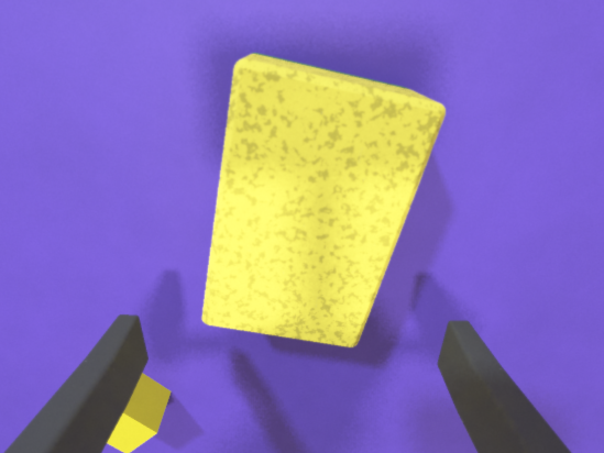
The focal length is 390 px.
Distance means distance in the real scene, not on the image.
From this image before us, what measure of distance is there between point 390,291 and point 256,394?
0.09 metres

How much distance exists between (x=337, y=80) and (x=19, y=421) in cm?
24.4

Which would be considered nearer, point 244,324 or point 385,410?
point 244,324

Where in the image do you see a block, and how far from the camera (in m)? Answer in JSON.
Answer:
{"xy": [140, 416], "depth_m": 0.176}

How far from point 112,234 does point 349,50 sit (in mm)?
115

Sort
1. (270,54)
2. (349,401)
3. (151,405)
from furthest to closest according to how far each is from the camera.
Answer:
(349,401) > (151,405) > (270,54)

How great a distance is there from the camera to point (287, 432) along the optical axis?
0.705 ft

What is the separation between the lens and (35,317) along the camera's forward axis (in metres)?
0.17

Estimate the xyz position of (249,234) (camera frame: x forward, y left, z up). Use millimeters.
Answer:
(117, 16, -3)

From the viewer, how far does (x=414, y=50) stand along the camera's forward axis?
13.0 centimetres

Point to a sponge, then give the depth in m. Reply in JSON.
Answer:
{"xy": [311, 197], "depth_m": 0.112}

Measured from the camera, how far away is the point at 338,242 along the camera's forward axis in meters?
0.12

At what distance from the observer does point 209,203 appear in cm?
15.2

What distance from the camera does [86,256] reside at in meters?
0.16

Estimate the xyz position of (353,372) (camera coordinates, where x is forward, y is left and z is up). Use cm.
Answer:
(19.5, -2.6, -7.4)

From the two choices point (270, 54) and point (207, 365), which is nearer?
point (270, 54)

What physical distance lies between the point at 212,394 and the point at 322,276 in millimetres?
117

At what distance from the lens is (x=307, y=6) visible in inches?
4.88

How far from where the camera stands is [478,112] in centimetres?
14.0
